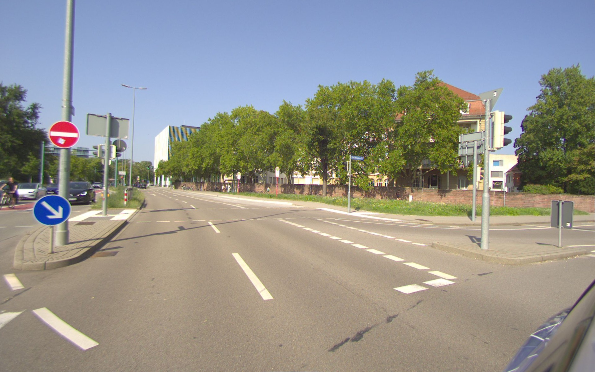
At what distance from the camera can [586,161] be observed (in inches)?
1759

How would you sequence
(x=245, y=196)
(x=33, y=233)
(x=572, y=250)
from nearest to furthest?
(x=572, y=250) → (x=33, y=233) → (x=245, y=196)

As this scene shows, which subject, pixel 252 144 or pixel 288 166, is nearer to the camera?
pixel 288 166

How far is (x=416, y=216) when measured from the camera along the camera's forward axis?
18.2 m

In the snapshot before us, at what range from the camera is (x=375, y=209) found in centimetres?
2031

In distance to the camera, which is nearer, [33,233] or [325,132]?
[33,233]

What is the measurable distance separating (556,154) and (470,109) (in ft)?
60.9

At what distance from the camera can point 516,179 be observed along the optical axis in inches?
3083

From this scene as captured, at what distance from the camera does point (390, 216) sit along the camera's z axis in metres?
18.0

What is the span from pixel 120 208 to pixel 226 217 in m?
7.24

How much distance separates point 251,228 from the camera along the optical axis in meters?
10.5

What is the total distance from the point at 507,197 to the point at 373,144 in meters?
20.7

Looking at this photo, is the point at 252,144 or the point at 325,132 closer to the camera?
the point at 325,132

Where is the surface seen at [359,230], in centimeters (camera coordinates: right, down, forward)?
(223, 157, 1044)

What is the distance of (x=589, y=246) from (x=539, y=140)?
55.5m

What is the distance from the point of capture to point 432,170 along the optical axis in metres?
57.3

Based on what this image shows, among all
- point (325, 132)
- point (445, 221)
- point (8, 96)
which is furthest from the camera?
point (8, 96)

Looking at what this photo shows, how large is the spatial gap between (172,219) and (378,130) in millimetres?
47921

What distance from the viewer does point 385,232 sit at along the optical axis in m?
10.5

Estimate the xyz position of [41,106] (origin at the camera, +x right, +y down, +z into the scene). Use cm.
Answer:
(-5012, -1454, 6112)

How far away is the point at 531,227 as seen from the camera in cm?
1573

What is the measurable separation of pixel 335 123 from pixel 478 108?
34.4 meters

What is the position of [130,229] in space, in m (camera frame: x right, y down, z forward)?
(-5.20, 1.44, 9.81)
